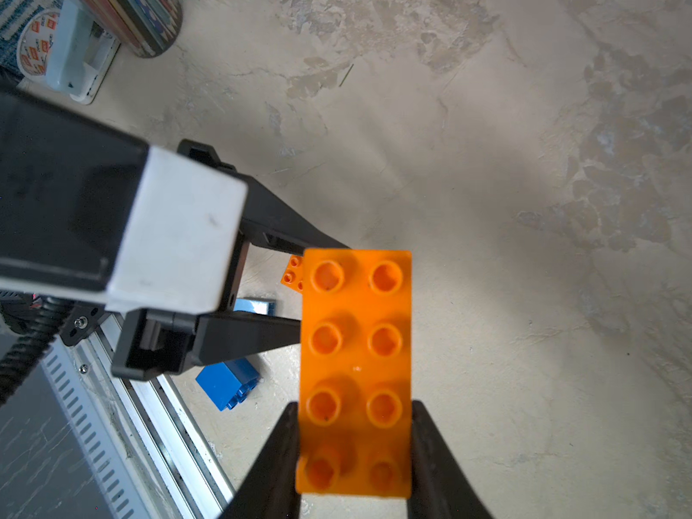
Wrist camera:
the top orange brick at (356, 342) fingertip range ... 2.9 centimetres
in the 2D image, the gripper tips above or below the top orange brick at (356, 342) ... below
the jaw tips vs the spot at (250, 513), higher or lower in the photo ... higher
